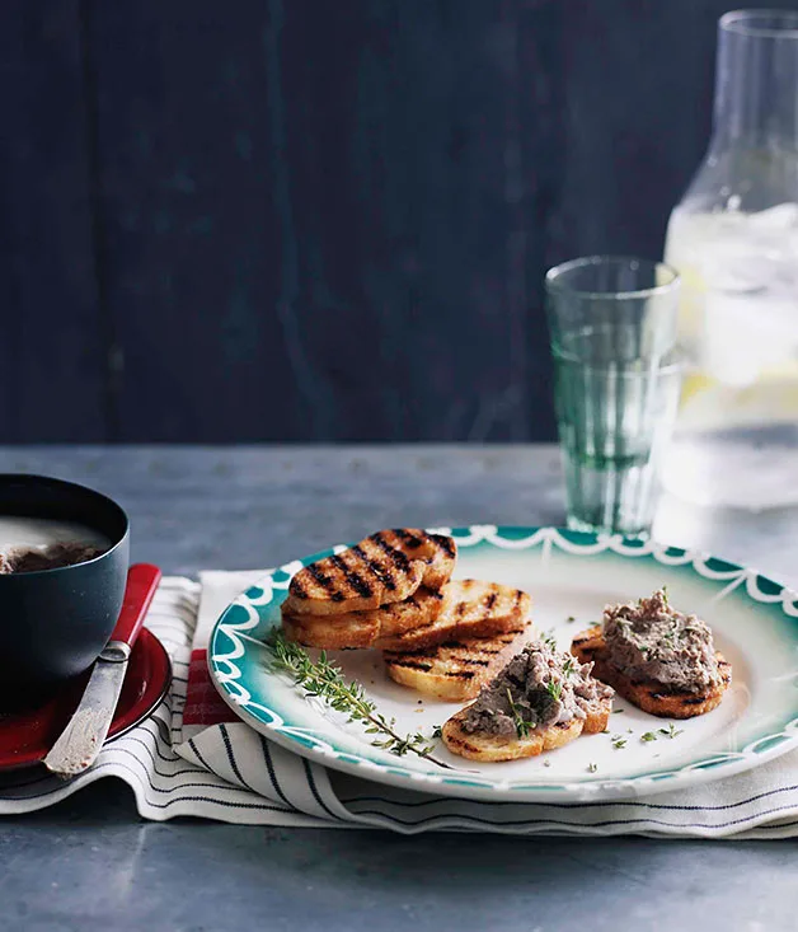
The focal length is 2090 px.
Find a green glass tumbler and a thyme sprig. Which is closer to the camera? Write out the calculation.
Green glass tumbler: at (614, 385), depth ≈ 108.9 cm
Thyme sprig: at (346, 698), depth ≈ 86.5 cm
Comparison: 86.5 < 108.9
Answer: thyme sprig
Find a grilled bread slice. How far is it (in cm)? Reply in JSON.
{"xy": [372, 572], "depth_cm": 91.5}
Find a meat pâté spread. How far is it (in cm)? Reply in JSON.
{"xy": [535, 693], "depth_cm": 83.2}
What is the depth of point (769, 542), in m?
1.113
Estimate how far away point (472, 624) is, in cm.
91.5
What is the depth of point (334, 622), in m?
0.898
